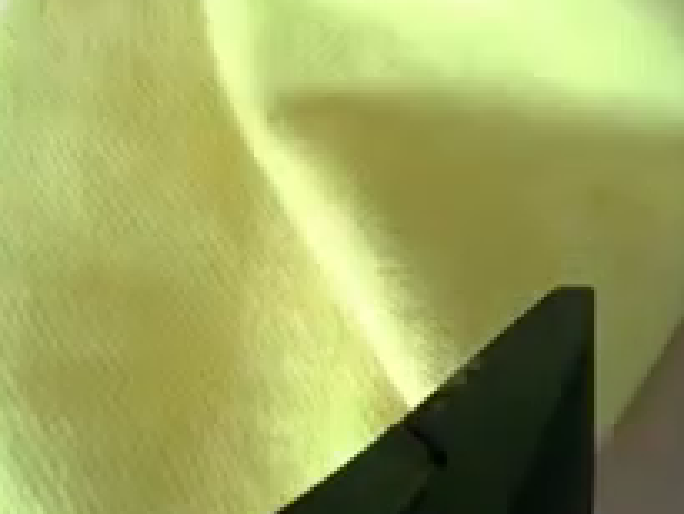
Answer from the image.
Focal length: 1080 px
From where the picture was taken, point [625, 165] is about 20.6 cm away.
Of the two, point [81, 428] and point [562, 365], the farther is point [81, 428].
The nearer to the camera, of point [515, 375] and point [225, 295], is point [515, 375].
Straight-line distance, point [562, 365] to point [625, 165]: 13.0 cm.
